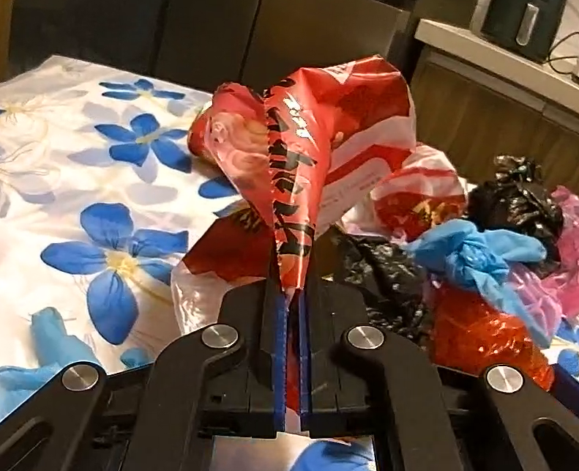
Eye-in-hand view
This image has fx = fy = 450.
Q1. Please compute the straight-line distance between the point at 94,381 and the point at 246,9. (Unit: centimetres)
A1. 110.9 centimetres

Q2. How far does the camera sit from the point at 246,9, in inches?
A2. 39.8 inches

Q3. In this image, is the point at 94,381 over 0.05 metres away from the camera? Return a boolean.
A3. True

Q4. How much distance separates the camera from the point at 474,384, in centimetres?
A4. 7.8 centimetres

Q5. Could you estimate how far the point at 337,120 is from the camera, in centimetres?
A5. 15.2 centimetres

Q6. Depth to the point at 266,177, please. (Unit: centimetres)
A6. 12.5 centimetres

